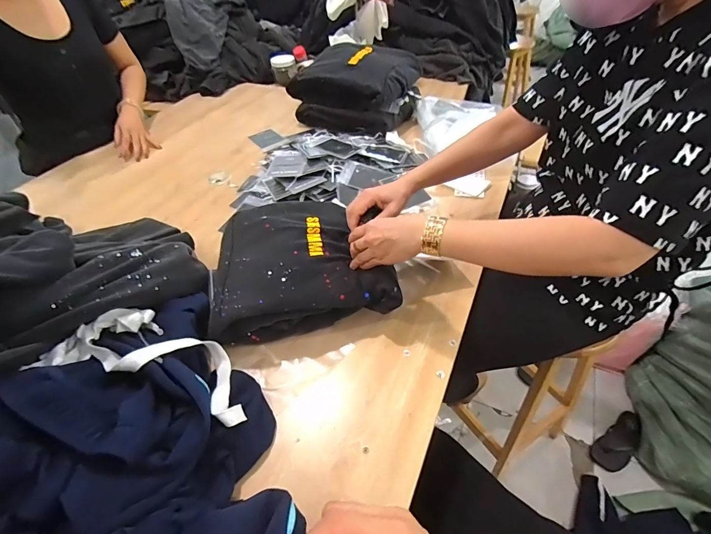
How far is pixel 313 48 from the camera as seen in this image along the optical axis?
1.584m

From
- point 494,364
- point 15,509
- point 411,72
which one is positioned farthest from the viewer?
point 411,72

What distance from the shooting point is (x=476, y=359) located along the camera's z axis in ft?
2.147

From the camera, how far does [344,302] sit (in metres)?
0.553

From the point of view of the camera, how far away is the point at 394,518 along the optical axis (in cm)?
23.1

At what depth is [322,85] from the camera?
1.003 meters

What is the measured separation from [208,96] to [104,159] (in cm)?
47.1

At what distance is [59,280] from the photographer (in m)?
0.481

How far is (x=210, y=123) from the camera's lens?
1.146 meters

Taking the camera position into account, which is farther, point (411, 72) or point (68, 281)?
point (411, 72)

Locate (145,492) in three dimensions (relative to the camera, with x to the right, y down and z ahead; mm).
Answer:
(-212, 228, 364)

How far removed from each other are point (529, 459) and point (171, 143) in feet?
4.768

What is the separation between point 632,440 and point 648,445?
3.8 centimetres

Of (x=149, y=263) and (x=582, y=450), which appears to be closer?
(x=149, y=263)

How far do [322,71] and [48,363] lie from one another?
35.97 inches

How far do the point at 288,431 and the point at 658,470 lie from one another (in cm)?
122.7

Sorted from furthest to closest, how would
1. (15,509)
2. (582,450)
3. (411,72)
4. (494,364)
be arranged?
(582,450), (411,72), (494,364), (15,509)

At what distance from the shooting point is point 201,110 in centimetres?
120.5

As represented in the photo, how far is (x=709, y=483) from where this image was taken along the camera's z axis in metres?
0.986

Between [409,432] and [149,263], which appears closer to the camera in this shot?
[409,432]

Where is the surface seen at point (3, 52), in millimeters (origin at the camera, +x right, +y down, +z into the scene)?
(-841, -514, 862)

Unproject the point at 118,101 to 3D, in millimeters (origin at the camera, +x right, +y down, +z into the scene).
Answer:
(-714, -498, 1085)

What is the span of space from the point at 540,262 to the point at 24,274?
1.960 feet
